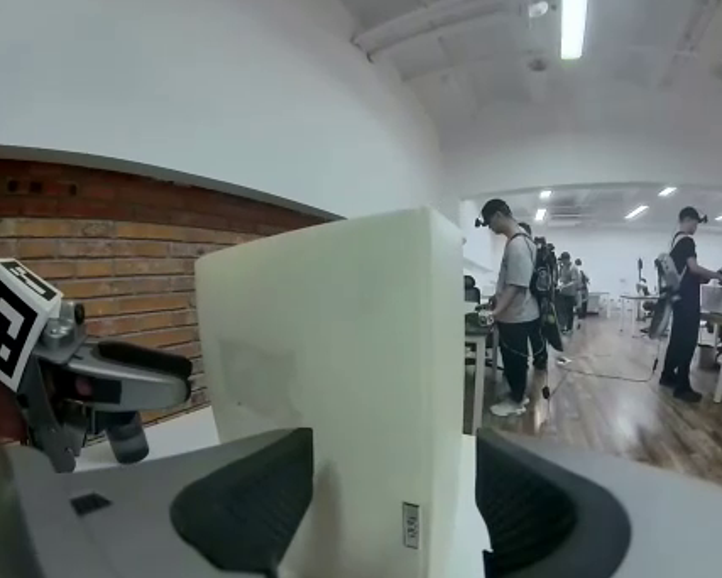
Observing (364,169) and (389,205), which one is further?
(389,205)

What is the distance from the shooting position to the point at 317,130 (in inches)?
47.40

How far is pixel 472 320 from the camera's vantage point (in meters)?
1.748

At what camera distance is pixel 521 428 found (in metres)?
1.447

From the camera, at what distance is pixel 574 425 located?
1.333 metres

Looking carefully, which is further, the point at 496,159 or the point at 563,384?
the point at 496,159

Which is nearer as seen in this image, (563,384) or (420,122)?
(563,384)

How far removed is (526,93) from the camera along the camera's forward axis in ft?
7.385

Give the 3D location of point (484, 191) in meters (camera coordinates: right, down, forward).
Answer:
(1.455, -1.198, 2.769)

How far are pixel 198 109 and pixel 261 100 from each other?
0.297m

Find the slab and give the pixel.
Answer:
(327,386)

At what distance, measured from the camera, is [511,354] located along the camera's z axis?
166.3 cm

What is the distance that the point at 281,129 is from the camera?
102.7 cm

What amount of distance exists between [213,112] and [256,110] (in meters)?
0.198

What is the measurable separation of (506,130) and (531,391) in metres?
2.964

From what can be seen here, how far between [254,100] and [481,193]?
106.45 inches

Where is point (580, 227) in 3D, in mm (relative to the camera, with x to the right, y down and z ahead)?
(5064, -1560, 4649)

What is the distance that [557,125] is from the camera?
219.6 centimetres
